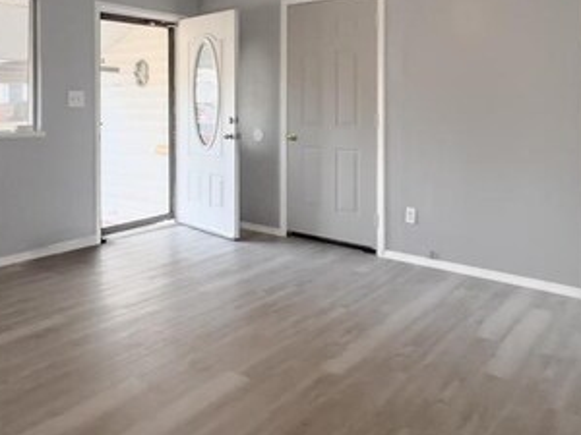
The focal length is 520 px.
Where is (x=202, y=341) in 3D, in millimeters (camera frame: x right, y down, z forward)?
(-466, 637, 3001)

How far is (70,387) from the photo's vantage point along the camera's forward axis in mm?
2581

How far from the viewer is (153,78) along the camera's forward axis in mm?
5834

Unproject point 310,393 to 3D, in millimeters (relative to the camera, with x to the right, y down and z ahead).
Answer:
(99, 757, 2498)

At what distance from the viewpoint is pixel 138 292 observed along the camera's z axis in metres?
3.75

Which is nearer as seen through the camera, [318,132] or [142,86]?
[318,132]

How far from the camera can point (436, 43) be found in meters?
3.85

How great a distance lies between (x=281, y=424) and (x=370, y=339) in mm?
893

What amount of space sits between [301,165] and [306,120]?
1.42 ft

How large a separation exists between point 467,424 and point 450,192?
2.07 meters

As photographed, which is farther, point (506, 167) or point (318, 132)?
point (318, 132)

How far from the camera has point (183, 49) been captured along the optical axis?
205 inches

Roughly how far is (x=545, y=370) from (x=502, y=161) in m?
1.56

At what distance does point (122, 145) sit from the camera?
21.5 ft

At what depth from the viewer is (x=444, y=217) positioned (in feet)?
13.4

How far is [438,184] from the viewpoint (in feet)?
13.3

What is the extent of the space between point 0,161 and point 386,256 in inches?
126

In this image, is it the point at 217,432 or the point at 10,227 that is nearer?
the point at 217,432

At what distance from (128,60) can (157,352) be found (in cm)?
435

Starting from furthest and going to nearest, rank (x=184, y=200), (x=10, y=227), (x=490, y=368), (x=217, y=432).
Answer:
(x=184, y=200)
(x=10, y=227)
(x=490, y=368)
(x=217, y=432)

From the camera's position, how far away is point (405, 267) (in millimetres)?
4216

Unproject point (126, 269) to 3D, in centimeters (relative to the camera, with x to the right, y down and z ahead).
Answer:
(-126, 37, 424)

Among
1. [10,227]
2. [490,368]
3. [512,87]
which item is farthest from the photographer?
[10,227]
